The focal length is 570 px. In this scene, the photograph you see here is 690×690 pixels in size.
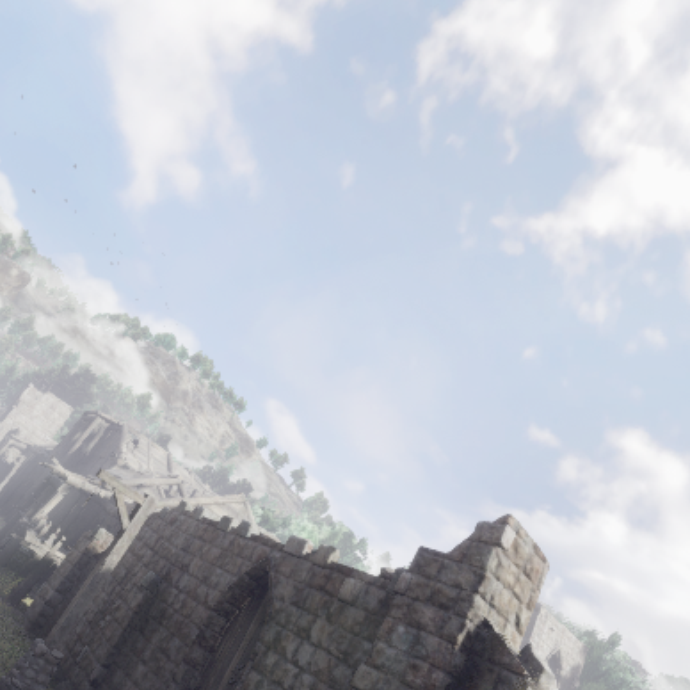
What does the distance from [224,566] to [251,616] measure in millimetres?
1500

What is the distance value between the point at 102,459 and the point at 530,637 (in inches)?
1259

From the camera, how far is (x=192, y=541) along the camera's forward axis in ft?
46.0

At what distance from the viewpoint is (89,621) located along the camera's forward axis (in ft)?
48.6

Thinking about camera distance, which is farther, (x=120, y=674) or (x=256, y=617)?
(x=120, y=674)

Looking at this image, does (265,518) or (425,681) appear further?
(265,518)

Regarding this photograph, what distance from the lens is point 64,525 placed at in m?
28.9

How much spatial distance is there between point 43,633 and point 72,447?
29.0 meters

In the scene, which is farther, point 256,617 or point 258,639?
point 256,617

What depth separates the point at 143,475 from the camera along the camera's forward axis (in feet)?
115

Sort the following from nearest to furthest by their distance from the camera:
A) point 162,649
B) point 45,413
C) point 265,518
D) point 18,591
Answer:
point 162,649 → point 18,591 → point 265,518 → point 45,413

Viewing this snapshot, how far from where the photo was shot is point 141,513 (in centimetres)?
1235

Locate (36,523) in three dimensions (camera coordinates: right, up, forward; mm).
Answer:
(-14453, -8451, 24833)

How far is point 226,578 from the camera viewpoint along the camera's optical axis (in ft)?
39.8

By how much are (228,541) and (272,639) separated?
10.9 feet

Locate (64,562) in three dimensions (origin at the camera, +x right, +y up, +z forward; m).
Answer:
(-9.40, -7.36, 17.84)

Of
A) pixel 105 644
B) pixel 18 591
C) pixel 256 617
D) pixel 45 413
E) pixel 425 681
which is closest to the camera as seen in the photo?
pixel 425 681

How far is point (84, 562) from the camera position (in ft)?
57.0

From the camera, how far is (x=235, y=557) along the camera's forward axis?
488 inches

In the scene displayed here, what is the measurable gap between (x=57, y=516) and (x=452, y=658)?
3075cm

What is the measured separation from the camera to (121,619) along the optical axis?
13.3m

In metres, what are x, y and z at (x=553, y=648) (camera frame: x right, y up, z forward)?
(12.23, -18.30, 34.86)

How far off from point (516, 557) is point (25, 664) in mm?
9672
